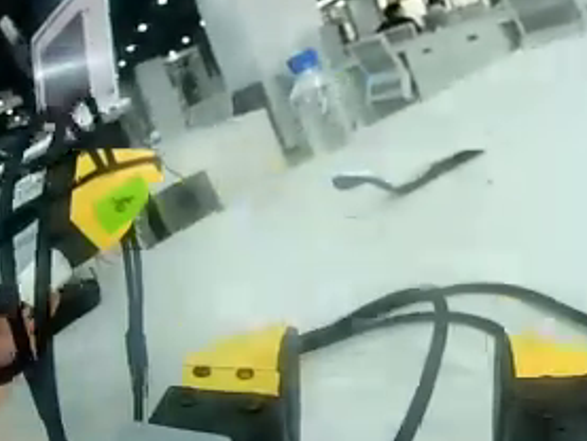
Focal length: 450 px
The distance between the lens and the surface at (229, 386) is 0.08 meters.
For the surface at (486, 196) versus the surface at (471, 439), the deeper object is the surface at (486, 196).
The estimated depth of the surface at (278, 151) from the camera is 2.17 meters.
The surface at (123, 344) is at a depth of 0.32 meters.
